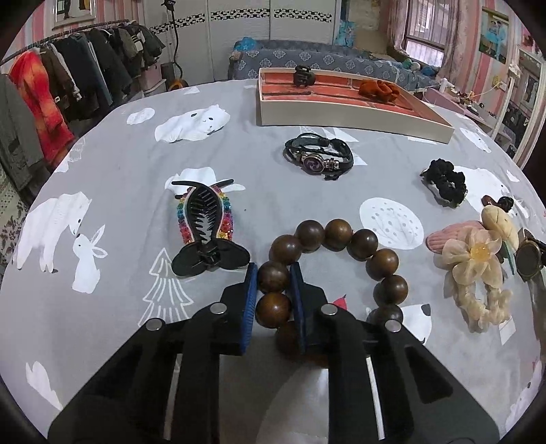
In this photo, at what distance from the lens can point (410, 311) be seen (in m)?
0.105

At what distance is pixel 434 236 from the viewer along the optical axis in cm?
13.8

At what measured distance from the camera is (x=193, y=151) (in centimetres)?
21.2

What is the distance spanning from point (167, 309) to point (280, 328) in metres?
0.069

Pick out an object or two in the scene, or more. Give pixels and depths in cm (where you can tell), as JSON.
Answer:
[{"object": "wooden bead bracelet", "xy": [336, 260]}, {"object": "tray", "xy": [355, 119], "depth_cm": 24.2}]

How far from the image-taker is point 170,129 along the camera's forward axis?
249 millimetres

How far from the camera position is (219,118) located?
26.1cm

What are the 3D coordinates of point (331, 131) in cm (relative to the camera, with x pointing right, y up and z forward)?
(7.4, 10.8, 24.4)

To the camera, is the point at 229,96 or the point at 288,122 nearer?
the point at 288,122

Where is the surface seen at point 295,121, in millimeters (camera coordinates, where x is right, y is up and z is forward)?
(28, 121, 246)

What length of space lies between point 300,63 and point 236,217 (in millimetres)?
1515

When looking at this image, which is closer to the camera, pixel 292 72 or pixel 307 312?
pixel 307 312

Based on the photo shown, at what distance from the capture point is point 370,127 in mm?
250

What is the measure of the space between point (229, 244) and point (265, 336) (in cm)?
5.6

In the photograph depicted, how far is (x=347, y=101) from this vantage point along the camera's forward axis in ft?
1.064

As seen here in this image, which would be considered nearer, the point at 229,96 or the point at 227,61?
the point at 229,96

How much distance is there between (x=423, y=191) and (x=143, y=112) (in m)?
0.452

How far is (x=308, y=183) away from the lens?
18.0 cm
